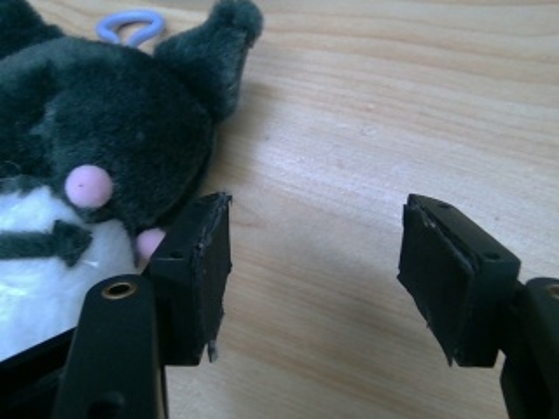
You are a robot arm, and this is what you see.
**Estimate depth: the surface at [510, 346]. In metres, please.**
0.067 metres

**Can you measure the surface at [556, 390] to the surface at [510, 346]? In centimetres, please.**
1.7 centimetres

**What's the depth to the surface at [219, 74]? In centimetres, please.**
11.9 centimetres

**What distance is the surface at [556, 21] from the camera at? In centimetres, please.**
15.1 centimetres

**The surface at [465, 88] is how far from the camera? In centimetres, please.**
14.4 centimetres

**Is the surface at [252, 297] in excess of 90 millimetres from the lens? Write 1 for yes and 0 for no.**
1

